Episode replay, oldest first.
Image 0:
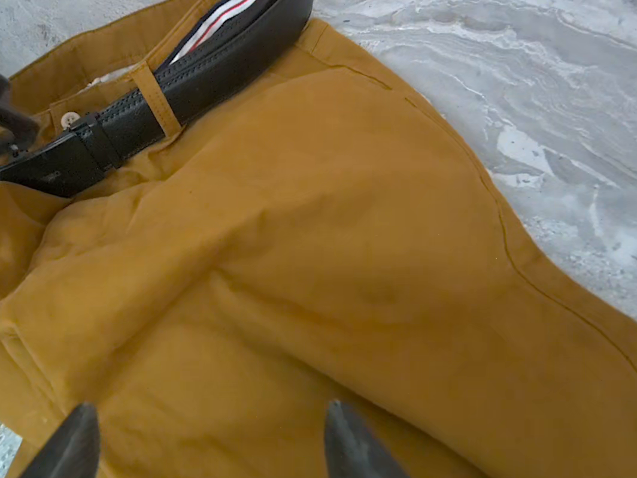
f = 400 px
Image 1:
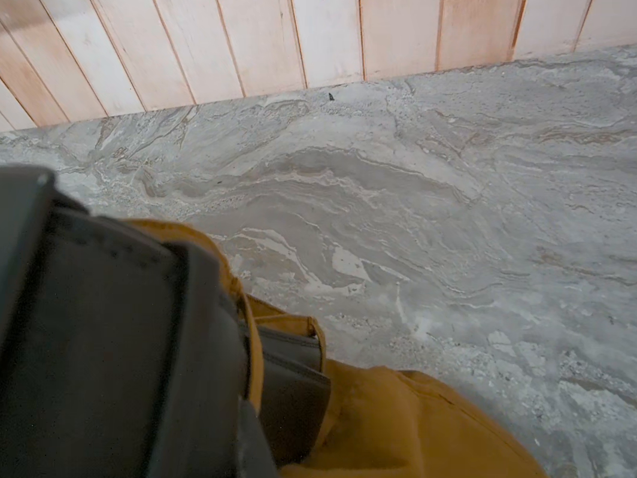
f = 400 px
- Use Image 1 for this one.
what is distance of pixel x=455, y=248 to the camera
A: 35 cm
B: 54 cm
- A
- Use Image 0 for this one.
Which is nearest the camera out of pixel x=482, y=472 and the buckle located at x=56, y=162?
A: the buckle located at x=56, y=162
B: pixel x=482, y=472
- B
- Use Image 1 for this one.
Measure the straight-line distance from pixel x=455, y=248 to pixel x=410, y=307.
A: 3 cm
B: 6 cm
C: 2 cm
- B
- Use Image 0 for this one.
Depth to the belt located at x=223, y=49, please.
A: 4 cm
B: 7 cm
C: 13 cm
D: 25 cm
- D
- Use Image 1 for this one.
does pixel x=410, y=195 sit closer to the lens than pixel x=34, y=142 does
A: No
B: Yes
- B
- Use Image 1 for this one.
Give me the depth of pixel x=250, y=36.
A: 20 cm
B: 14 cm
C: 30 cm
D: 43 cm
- D
